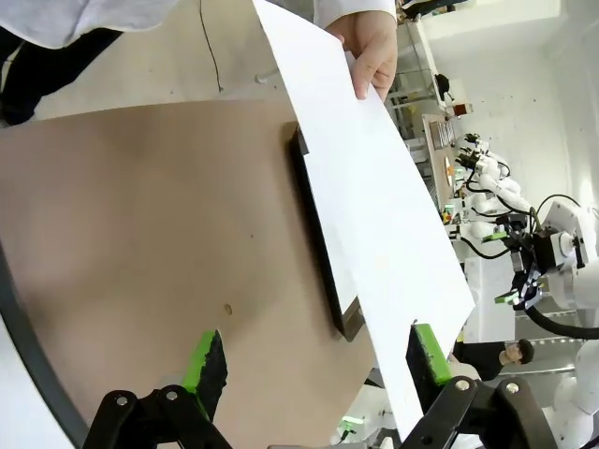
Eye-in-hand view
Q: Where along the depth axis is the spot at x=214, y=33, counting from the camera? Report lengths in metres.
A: about 1.540 metres
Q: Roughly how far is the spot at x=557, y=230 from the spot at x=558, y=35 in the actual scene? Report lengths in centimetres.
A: about 448.4 centimetres
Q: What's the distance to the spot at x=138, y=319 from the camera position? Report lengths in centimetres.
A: about 28.1 centimetres
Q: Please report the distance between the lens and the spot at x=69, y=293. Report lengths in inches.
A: about 8.9 inches
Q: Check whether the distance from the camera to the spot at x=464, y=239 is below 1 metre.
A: no
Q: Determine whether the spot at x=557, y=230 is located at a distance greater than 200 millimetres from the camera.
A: yes
